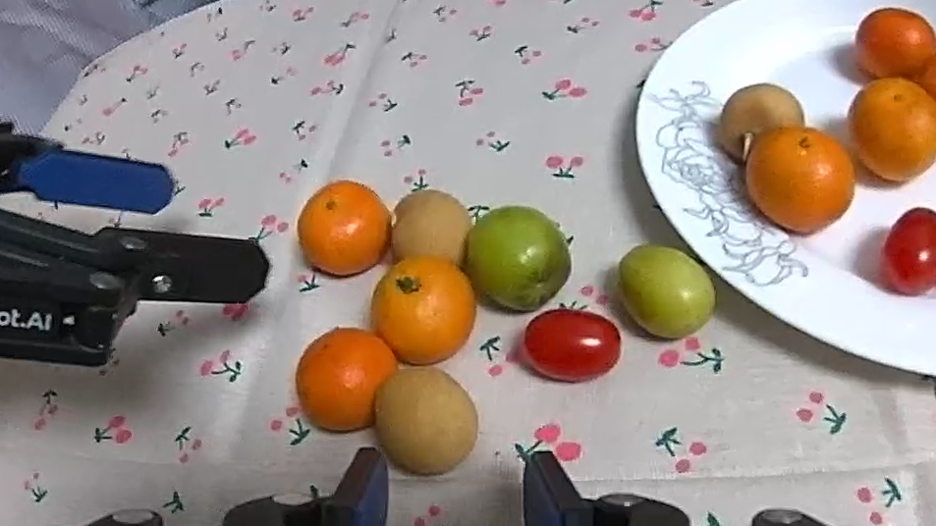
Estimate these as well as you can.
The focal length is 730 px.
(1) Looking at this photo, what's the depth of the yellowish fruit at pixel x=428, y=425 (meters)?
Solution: ~0.184 m
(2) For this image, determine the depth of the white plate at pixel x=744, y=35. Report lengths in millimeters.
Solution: ~267 mm
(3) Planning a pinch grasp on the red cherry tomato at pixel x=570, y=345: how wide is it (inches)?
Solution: ~1.1 in
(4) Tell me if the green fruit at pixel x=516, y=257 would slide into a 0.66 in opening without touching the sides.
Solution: no
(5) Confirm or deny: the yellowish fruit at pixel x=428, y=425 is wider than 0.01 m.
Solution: yes
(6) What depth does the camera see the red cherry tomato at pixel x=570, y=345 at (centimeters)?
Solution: ~19.6 cm
